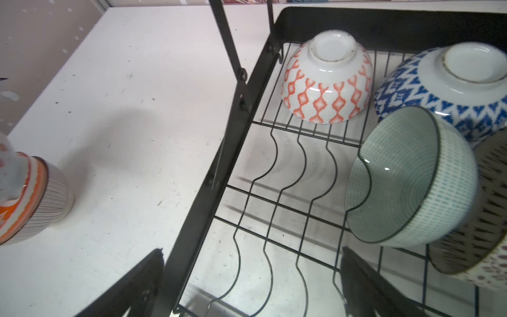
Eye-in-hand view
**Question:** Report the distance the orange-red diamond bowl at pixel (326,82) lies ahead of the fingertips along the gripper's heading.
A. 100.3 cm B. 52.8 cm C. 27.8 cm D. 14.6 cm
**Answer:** D.

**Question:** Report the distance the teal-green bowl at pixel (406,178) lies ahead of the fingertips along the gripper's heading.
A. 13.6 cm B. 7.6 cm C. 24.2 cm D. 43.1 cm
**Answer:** B.

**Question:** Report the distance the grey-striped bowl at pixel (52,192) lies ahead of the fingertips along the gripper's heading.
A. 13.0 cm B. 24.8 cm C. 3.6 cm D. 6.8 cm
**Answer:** A.

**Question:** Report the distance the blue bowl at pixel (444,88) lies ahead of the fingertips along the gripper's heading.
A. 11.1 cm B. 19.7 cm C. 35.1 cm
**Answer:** A.

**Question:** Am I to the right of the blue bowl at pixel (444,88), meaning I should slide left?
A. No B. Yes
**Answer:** A.

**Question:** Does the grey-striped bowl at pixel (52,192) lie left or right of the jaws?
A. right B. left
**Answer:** B.

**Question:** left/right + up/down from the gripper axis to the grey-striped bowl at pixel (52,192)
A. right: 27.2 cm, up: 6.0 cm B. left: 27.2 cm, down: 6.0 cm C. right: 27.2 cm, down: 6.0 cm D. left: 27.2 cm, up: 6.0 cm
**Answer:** B.

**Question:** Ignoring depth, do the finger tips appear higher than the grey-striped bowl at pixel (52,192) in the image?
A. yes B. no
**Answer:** B.

